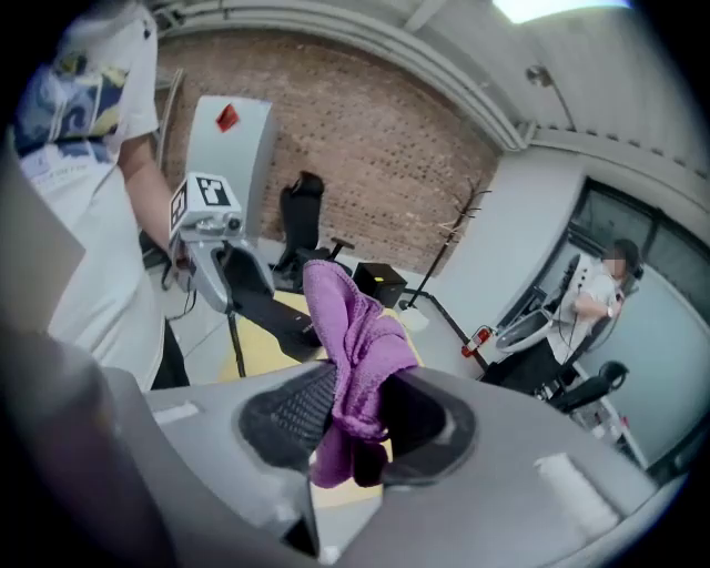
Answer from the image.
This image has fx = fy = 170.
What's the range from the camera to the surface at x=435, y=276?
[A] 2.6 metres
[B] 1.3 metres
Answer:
A
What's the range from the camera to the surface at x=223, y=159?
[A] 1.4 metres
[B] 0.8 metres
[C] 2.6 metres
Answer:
B
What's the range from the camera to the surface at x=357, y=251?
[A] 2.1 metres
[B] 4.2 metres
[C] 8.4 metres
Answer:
A
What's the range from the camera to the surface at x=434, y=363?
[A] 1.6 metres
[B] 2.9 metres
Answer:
A
